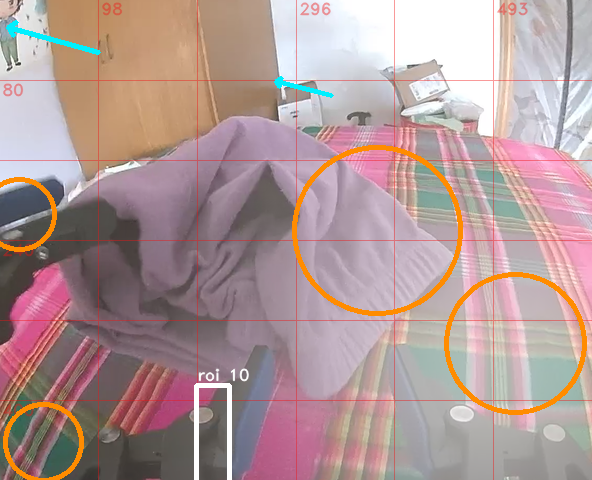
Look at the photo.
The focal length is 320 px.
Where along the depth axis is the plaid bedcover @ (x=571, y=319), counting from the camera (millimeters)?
150 millimeters
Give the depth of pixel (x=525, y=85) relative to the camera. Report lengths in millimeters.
1169 millimeters
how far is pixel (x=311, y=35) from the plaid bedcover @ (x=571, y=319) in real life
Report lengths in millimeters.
1414 millimeters
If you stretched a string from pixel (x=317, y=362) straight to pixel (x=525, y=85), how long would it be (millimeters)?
1741 millimeters
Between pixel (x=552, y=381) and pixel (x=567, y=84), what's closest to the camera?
pixel (x=552, y=381)
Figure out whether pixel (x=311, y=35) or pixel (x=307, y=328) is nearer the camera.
pixel (x=307, y=328)
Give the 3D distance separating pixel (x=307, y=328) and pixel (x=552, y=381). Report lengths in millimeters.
140 millimeters
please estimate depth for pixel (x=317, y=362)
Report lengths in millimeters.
131 millimeters
